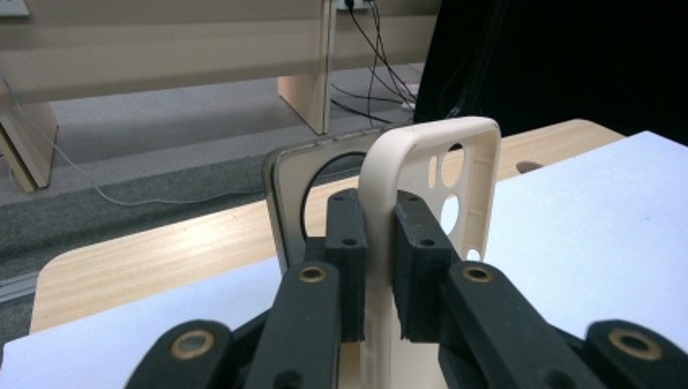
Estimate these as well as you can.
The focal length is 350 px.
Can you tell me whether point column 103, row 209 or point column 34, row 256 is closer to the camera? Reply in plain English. Point column 34, row 256 is closest.
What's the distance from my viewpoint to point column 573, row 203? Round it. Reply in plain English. Depth: 15 inches.
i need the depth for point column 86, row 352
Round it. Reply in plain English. Its depth is about 9 inches.
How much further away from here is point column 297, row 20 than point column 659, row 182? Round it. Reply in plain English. The gap is 39 inches.
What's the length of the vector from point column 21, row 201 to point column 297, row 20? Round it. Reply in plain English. Estimated: 49 inches.
